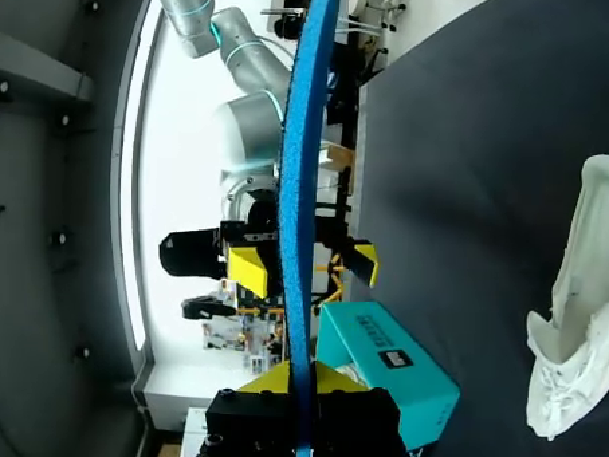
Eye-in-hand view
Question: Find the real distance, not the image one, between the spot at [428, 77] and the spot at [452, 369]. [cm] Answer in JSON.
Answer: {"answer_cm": 58.9}

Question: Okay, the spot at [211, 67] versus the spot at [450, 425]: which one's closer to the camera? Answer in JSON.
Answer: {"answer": "spot at [450, 425]"}

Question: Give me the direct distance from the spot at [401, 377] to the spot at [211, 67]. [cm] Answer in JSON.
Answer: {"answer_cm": 338.0}

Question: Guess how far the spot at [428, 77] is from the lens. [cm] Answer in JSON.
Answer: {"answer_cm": 51.5}

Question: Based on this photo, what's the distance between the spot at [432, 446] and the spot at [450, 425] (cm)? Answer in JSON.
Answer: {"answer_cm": 7.5}

